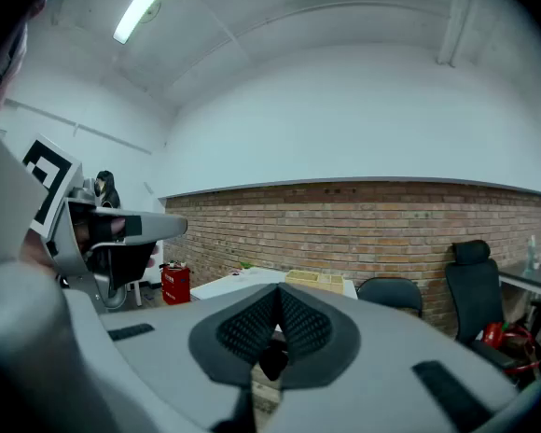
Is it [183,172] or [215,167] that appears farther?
[183,172]

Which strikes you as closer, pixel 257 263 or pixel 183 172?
pixel 257 263

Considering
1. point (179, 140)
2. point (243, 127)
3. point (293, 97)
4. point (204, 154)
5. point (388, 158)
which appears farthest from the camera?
point (179, 140)

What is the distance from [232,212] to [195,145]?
40.02 inches

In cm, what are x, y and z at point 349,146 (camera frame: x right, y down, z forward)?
(50.8, -45.8, 77.8)

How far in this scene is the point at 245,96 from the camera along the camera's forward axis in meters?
1.234

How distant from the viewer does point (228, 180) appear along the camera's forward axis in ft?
3.894

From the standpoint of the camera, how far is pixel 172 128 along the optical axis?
6.501 feet

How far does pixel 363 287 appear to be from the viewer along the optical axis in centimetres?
73.0

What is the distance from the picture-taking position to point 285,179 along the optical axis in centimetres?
95.6

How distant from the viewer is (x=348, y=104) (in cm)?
78.3

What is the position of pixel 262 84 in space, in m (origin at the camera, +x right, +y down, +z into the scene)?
(-0.100, -1.389, 1.154)

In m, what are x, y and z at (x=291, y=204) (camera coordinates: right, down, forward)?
(0.162, -0.090, 1.075)

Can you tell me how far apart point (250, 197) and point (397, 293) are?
4.351 feet

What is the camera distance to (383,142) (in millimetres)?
678

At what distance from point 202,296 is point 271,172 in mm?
885

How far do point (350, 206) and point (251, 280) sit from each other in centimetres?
82.2

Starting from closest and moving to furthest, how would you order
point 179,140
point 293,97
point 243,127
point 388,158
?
point 388,158 → point 293,97 → point 243,127 → point 179,140

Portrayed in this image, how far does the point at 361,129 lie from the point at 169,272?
7.644 ft

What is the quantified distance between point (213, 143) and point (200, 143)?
0.864 ft

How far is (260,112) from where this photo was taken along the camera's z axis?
3.659 feet

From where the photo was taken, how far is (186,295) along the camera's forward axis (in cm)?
148.6

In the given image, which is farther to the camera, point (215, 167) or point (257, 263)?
point (215, 167)
